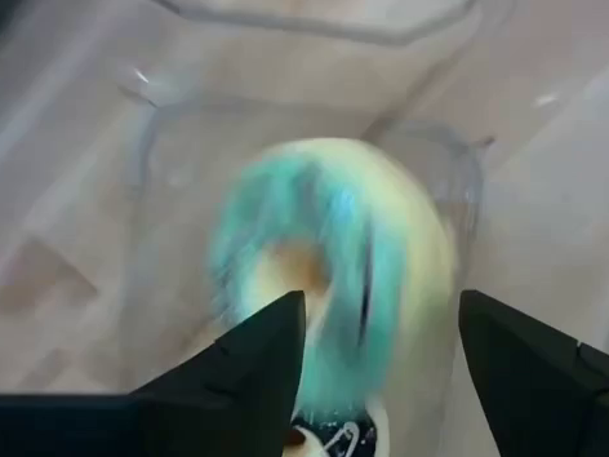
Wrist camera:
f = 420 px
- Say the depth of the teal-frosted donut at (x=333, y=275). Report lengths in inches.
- 5.9 in
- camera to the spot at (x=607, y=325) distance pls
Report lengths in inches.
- 6.5 in
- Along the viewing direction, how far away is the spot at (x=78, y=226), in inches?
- 7.4 in
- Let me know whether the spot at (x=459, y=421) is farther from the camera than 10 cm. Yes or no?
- yes
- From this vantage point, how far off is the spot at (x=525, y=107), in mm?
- 159 mm
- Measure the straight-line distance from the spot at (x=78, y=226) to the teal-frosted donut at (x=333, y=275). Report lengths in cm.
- 11.5 cm
